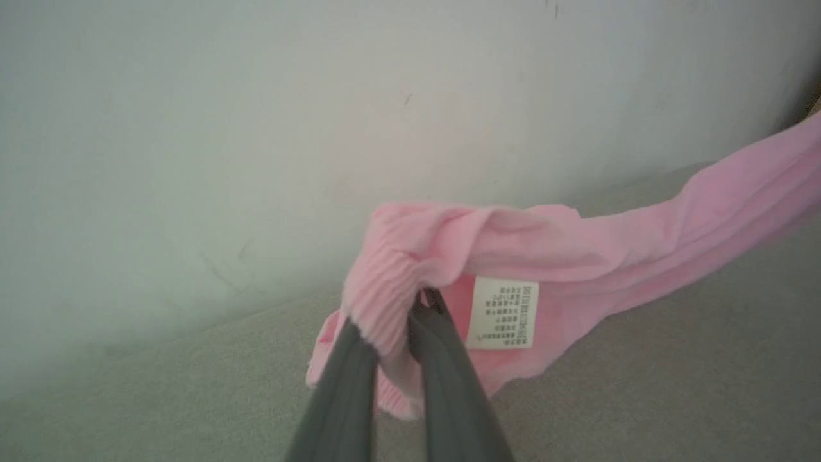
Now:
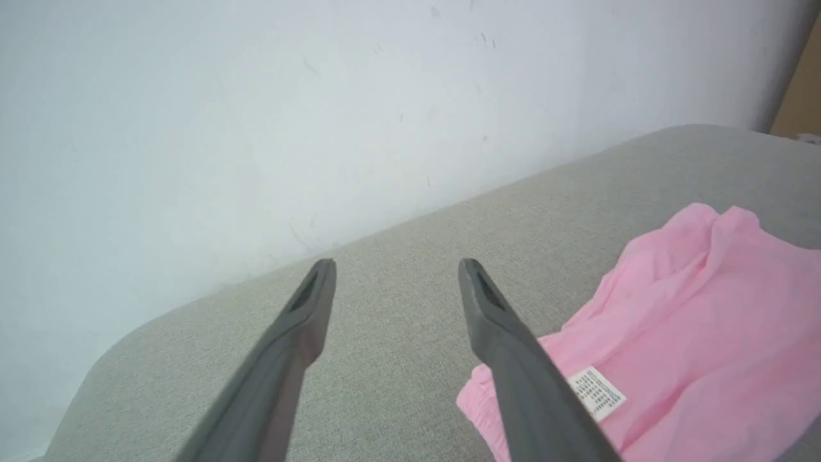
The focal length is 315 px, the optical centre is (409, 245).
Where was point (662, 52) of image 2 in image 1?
[712, 95]
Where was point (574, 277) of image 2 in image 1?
out of view
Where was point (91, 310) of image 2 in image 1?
out of view
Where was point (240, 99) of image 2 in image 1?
[110, 35]
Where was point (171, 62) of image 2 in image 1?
out of view
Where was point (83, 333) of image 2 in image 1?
out of view
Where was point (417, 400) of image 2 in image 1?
out of view
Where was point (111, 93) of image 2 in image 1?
out of view
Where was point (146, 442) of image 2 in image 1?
out of view
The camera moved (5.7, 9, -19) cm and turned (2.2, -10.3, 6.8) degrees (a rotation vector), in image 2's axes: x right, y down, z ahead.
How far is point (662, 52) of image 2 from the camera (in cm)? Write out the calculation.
Match in image 1: (712, 95)
Lens distortion: too large to triangulate
Depth by eye ≈ 61.7 cm
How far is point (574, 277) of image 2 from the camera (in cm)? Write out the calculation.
Match in image 1: out of view, so can't triangulate
Depth by eye ≈ 29.3 cm
